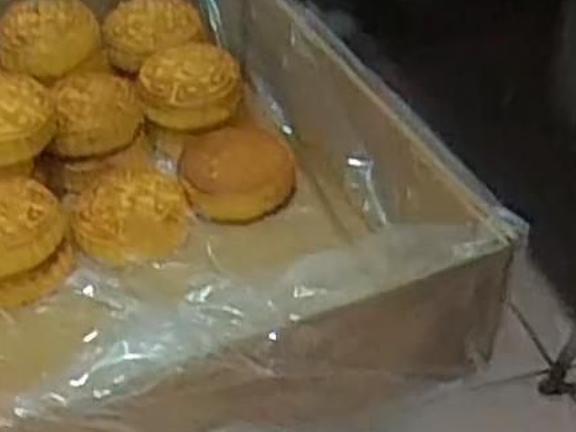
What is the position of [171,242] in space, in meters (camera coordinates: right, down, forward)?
(-0.070, 0.015, 0.570)

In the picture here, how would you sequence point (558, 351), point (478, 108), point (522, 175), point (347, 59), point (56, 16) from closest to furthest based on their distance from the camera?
point (347, 59), point (56, 16), point (478, 108), point (522, 175), point (558, 351)

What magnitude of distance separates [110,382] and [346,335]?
108 millimetres

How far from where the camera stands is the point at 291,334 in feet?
1.339

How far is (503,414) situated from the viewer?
1.264m

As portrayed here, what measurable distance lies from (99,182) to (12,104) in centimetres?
7.1

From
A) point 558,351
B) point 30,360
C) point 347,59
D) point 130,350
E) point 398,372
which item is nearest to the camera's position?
point 130,350

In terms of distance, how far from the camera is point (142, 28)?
2.214 ft

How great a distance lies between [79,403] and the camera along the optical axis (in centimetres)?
37.8

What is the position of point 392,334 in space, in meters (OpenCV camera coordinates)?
(0.048, 0.054, 0.441)

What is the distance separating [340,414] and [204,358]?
0.086 m

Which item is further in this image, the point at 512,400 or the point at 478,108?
the point at 512,400

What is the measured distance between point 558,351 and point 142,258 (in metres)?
0.836

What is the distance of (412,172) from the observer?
0.515m

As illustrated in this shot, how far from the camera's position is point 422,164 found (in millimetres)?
509

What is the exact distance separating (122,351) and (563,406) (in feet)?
3.279

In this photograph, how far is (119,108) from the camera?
60.8 centimetres

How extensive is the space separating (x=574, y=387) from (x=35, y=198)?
35.76 inches

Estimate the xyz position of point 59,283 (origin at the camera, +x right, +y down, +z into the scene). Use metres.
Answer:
(-0.133, 0.039, 0.547)

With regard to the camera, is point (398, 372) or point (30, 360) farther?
point (30, 360)

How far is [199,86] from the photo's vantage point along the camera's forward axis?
2.043 ft

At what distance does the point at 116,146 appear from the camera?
60.8 cm
